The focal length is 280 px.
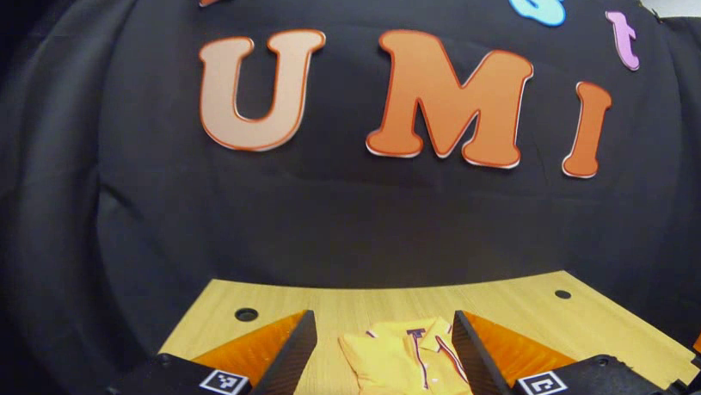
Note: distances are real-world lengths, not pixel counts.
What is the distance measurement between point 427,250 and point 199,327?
59.2cm

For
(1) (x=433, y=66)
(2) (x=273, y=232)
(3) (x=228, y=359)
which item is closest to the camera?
(3) (x=228, y=359)

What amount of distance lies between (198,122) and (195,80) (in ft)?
0.412

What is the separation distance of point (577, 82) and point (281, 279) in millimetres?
1045

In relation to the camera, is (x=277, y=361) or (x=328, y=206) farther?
(x=328, y=206)

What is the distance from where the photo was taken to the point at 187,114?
1.866ft

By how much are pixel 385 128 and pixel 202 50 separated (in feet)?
1.736

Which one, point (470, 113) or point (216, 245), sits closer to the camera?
point (470, 113)

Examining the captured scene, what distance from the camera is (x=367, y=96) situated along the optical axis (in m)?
0.564

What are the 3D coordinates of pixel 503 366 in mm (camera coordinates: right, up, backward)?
(59, -78, -78)

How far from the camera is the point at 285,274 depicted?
68.7cm

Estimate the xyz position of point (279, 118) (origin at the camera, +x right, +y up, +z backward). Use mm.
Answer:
(-162, 198, -577)

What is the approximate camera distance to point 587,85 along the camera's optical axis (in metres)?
0.511

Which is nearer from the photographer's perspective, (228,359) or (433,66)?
(228,359)

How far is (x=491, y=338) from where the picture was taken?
0.339ft

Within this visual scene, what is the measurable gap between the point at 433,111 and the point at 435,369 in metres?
0.598

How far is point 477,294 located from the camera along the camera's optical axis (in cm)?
64.7

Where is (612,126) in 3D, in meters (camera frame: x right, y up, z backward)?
(0.816, 0.266, -0.542)

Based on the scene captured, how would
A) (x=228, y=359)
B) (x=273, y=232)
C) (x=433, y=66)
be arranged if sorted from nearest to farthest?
1. (x=228, y=359)
2. (x=433, y=66)
3. (x=273, y=232)

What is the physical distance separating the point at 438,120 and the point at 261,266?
593mm

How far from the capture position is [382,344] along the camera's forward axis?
0.469 m

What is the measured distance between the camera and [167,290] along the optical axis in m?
0.601

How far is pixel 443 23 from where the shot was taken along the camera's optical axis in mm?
513
